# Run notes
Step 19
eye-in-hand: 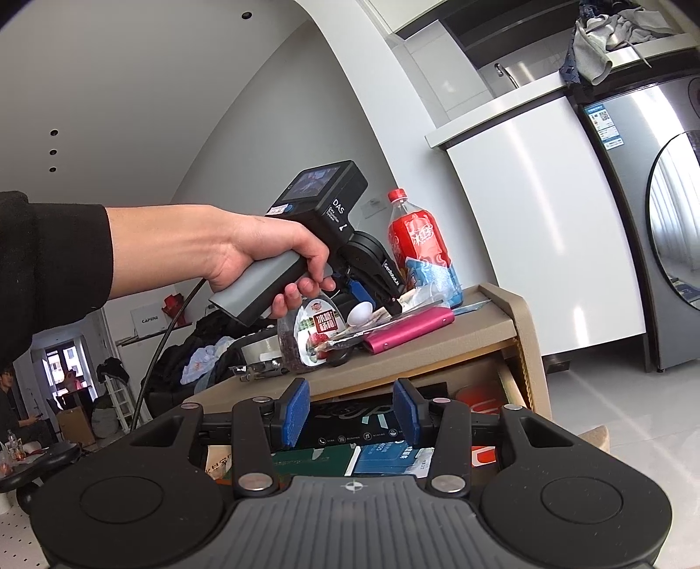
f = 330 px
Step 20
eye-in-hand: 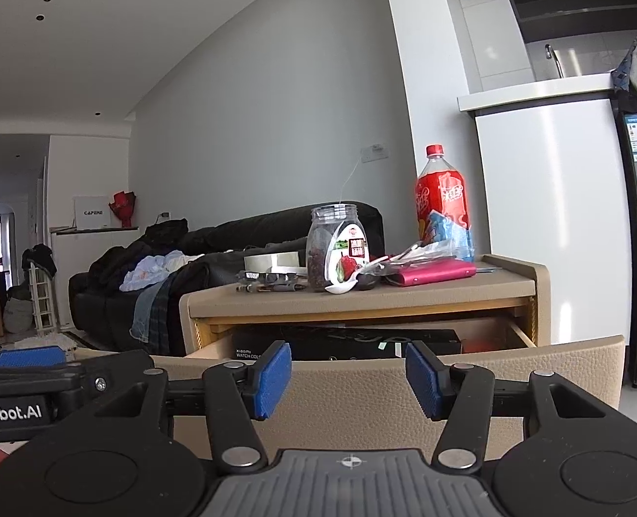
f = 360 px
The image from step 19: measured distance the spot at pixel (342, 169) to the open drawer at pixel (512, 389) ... 10 inches
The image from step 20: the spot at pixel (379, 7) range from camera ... 70 inches
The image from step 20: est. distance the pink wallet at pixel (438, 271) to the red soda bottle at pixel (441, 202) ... 7 inches
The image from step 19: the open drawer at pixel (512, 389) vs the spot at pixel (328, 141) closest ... the open drawer at pixel (512, 389)
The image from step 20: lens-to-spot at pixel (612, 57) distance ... 43 inches
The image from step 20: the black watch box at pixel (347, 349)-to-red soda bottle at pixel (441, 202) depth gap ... 6 inches
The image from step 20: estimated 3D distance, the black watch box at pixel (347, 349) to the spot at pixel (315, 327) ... 3 inches
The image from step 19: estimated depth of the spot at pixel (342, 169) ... 11 inches
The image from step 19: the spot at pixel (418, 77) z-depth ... 46 inches
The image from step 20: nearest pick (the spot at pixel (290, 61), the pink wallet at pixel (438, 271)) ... the pink wallet at pixel (438, 271)
